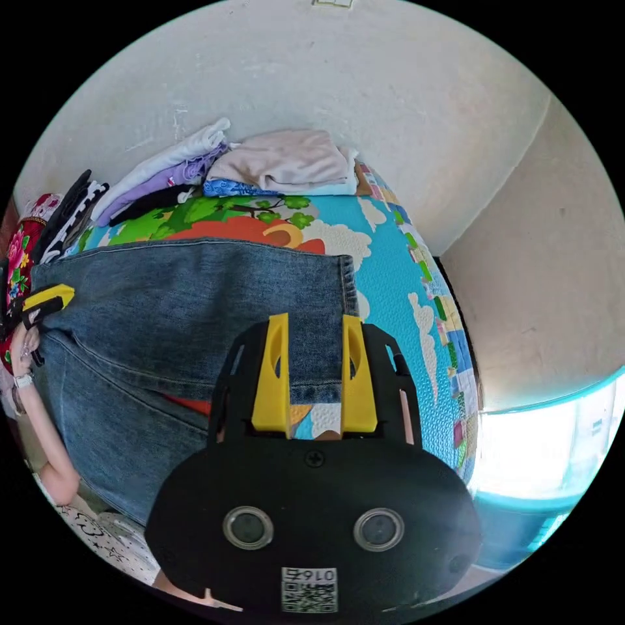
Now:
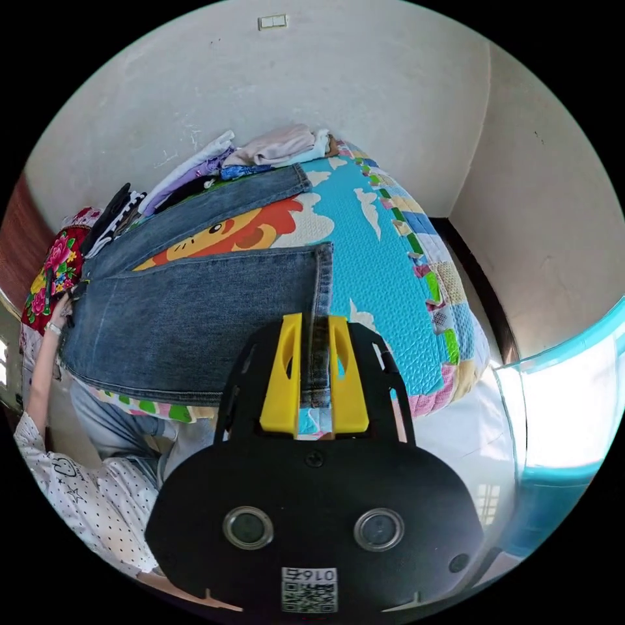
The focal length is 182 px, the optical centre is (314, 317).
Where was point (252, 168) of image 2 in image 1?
[252, 189]
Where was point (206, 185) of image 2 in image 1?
[181, 198]
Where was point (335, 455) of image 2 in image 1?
on the gripper
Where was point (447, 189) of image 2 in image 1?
[449, 231]
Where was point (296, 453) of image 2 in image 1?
on the gripper
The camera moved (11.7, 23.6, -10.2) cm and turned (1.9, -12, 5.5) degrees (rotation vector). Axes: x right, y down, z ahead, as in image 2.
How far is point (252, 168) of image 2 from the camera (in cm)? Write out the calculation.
Match in image 1: (252, 189)
Lens distortion: too large to triangulate
Depth ≈ 47.8 cm
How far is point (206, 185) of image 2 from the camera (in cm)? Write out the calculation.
Match in image 1: (181, 198)
Lens distortion: too large to triangulate
Depth ≈ 50.1 cm
